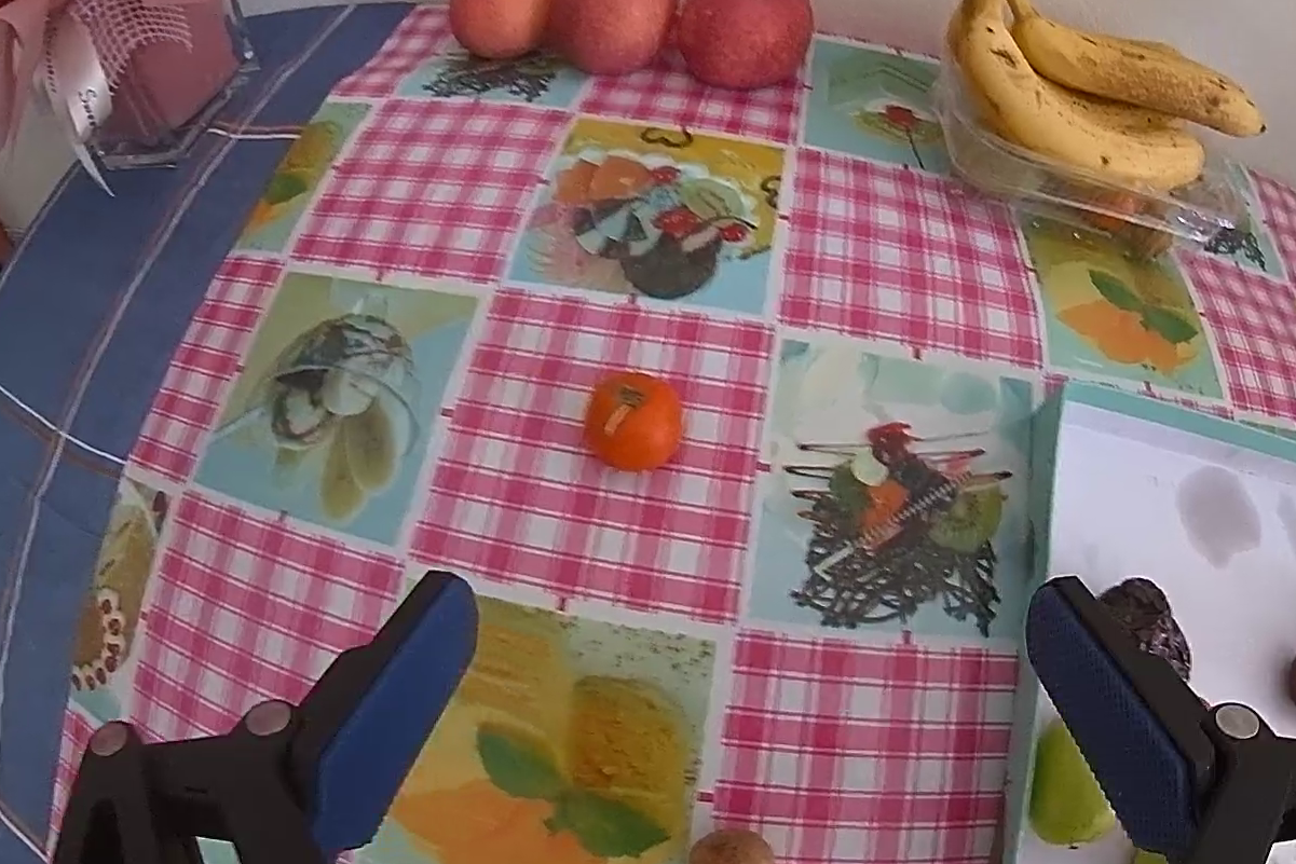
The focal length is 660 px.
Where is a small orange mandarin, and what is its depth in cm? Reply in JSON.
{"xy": [636, 408], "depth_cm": 21.7}
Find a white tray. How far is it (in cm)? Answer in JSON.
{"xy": [1253, 530], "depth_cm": 24.3}
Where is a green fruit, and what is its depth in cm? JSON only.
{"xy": [1067, 808], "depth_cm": 15.9}
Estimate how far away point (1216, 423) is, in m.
0.239
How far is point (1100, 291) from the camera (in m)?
0.301
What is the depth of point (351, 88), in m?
0.322
